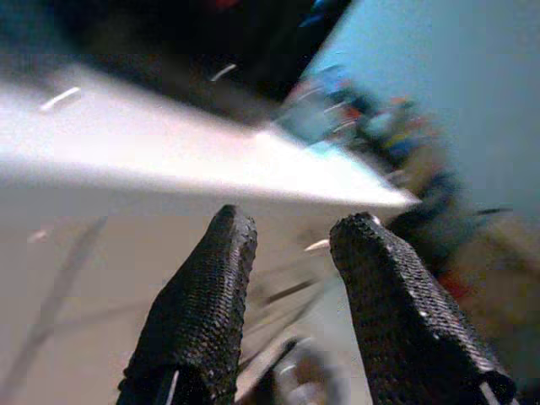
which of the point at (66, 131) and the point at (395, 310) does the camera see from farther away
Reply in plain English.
The point at (66, 131), I'd say.

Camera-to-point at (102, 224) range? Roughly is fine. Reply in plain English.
I'd estimate 251mm.

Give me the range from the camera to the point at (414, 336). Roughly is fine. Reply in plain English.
It's 59mm away.

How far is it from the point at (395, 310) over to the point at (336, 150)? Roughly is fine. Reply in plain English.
~804mm

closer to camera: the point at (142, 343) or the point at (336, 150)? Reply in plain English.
The nearer one is the point at (142, 343).

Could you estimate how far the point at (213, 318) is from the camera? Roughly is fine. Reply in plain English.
I'd say 61mm.

